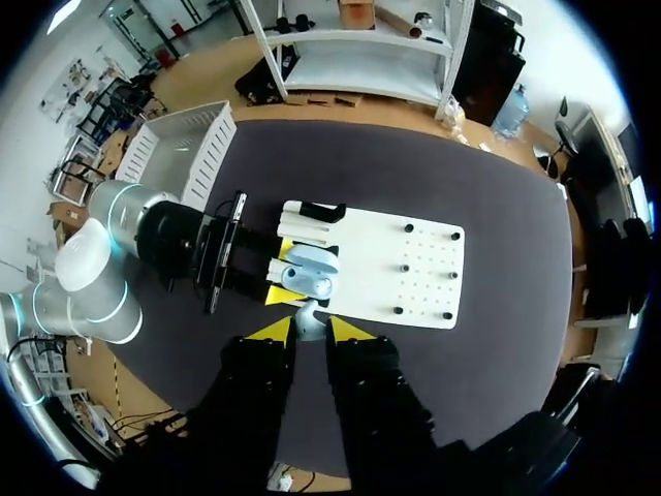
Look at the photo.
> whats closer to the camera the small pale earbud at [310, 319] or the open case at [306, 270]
the small pale earbud
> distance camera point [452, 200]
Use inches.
roughly 12.4 inches
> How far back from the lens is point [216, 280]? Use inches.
roughly 7.8 inches
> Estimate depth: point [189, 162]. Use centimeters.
roughly 42.6 centimeters
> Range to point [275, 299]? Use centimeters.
roughly 19.8 centimeters
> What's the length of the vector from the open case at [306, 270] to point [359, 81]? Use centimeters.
roughly 150.1 centimeters
